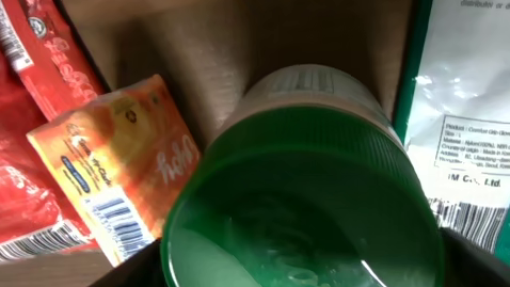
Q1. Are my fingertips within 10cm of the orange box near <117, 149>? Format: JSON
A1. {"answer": true}

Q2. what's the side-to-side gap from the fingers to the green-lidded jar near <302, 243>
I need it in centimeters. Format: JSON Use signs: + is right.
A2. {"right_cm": 0.2}

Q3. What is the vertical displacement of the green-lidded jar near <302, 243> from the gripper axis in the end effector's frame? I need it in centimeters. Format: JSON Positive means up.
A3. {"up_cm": 1.7}

